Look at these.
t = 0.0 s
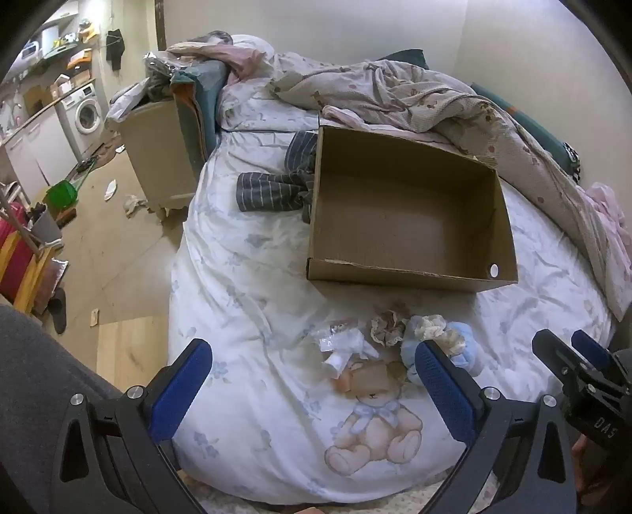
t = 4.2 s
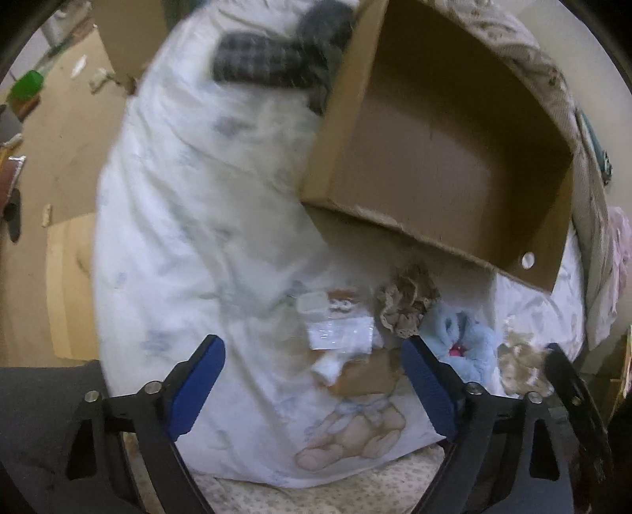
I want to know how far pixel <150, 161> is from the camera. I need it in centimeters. Maybe 16.3 centimetres.
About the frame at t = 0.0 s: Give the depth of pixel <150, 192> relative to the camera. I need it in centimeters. Depth: 84.9 centimetres.
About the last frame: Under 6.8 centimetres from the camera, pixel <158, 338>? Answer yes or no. no
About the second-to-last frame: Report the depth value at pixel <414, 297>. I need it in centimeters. Pixel <414, 297> sits about 32.0 centimetres away.
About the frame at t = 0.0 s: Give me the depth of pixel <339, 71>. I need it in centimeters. About 65.2 centimetres from the camera.
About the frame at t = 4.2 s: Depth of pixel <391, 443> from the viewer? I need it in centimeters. Roughly 19.6 centimetres.
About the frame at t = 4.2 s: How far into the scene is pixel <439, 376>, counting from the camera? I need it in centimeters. 7.5 centimetres, roughly.
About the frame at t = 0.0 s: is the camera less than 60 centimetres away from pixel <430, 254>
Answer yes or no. yes
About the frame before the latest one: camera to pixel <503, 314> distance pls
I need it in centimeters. Looks like 30.5 centimetres.
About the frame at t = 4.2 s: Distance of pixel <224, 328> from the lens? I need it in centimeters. Roughly 16.9 centimetres.
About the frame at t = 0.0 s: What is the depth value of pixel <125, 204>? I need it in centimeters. The depth is 102.7 centimetres.
